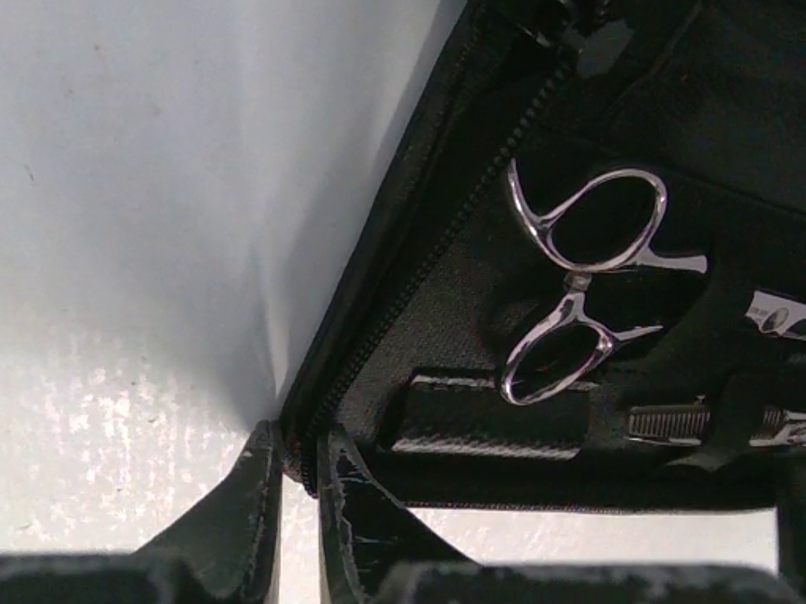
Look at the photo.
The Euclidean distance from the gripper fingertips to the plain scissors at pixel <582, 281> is 6.6 centimetres.
